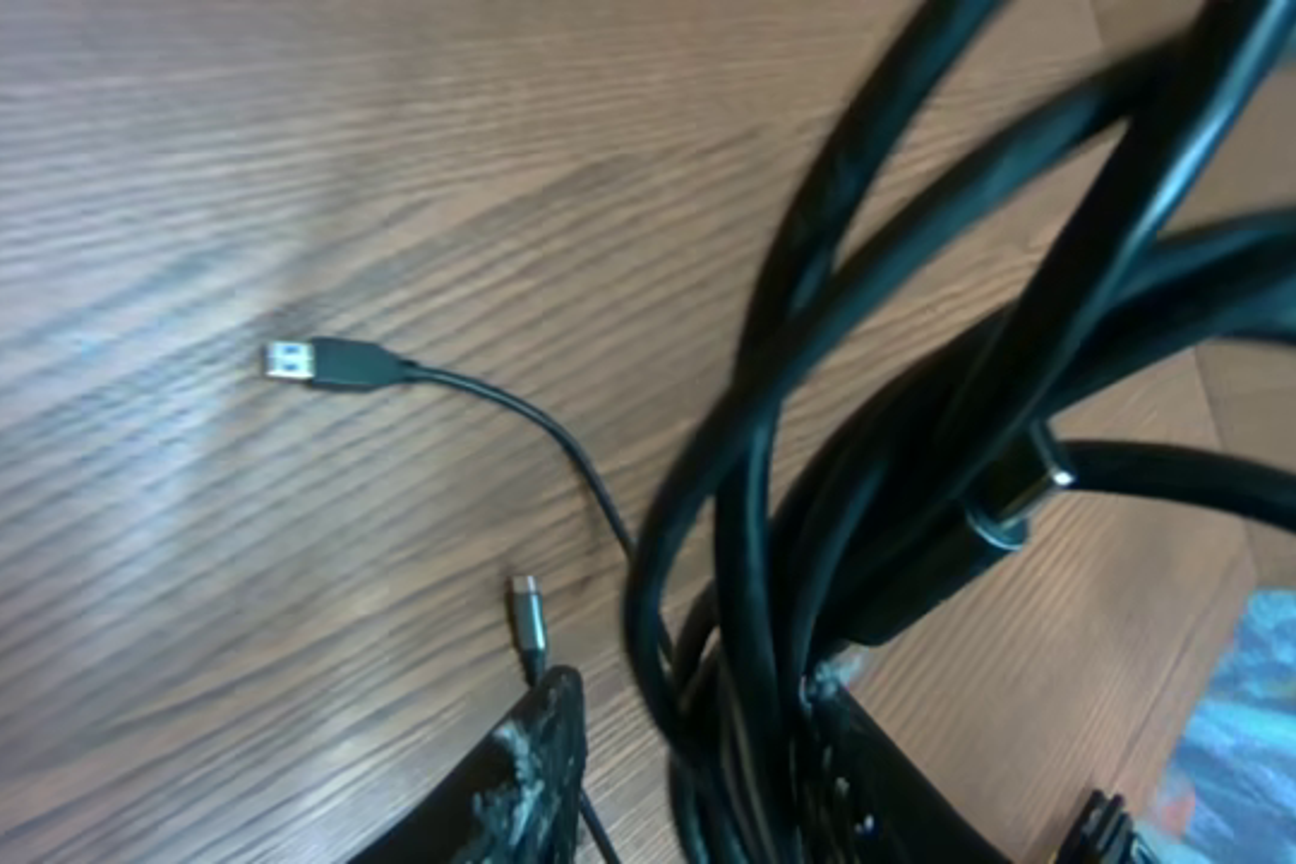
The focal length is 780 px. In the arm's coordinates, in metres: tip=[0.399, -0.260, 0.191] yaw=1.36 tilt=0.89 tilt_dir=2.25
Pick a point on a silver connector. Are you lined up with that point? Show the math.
Silver connector: at (289, 356)
Spot straight below the gripper: (690, 709)
Offset right in the picture ≈ -0.015 m
Offset up in the picture ≈ 0.087 m
Picture right, in the arm's axes = (cos(yaw), sin(yaw)) = (cos(1.36), sin(1.36)) = (0.209, 0.978)
Picture up, in the arm's axes = (-sin(yaw), cos(yaw)) = (-0.978, 0.209)
Move = offset right · picture right + offset up · picture up = -0.015 · (0.209, 0.978) + 0.087 · (-0.978, 0.209) = (-0.088, 0.004) m
Target = tip + move = (0.399, -0.260) + (-0.088, 0.004) = (0.311, -0.256) m
Distance to move = √((-0.088)² + 0.004²) = 0.088 m
Lined up (within 0.02 m)? 0.088 ≥ 0.02, so no
